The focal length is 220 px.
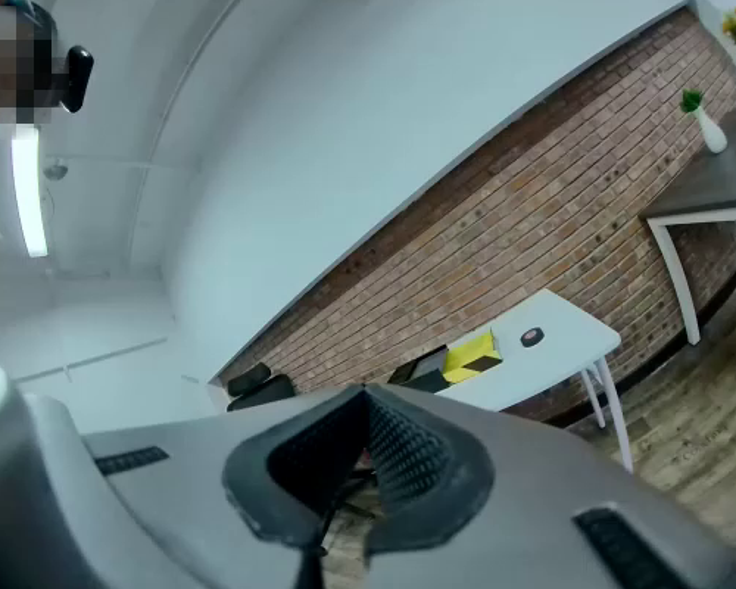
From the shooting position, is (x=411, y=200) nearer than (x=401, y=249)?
Yes

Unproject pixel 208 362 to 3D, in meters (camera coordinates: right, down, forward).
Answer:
(-1.598, 0.721, 1.947)

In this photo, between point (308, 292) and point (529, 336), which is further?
point (308, 292)

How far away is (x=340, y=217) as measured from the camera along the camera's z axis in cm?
101.1

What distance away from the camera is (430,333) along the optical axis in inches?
42.09

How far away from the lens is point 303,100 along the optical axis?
965 millimetres

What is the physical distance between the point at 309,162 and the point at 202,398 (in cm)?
256.2

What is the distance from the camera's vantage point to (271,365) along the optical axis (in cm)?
167.1

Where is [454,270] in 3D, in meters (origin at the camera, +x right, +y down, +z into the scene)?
(0.391, -0.106, 0.964)

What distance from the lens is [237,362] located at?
192.0 cm

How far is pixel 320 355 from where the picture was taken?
141.2cm

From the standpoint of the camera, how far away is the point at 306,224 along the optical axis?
3.629ft

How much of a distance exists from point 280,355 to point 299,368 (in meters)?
0.194

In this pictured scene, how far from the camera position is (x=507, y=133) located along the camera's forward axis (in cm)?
72.4

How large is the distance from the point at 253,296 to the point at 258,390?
2.282 feet

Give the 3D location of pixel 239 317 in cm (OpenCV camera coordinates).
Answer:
(-95.1, 18.4, 152.4)

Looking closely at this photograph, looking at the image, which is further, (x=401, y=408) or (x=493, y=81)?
(x=493, y=81)

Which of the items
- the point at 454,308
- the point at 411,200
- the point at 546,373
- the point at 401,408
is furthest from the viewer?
the point at 454,308

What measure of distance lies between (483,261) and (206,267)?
200.5 cm

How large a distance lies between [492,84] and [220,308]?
2221 millimetres

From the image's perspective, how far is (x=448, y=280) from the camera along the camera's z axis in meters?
0.985

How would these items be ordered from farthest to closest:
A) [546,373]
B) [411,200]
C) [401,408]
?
1. [411,200]
2. [546,373]
3. [401,408]

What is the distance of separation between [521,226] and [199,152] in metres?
2.503
